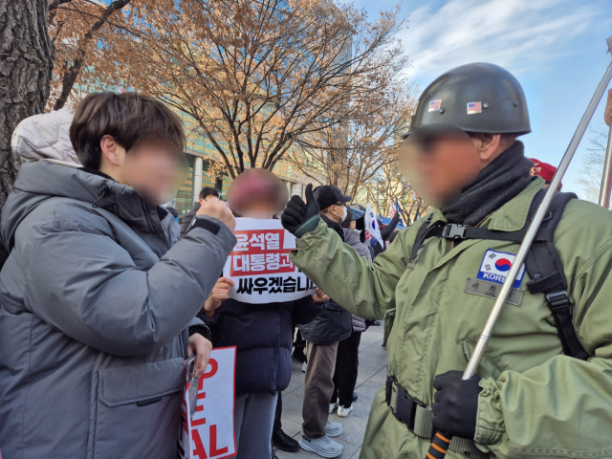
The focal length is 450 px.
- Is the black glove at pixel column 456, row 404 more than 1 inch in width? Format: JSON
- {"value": true}
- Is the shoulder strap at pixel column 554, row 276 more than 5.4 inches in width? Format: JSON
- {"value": false}
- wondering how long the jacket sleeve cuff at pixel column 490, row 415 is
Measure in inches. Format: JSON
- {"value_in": 5.3}
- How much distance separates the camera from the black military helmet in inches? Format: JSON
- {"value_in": 46.0}
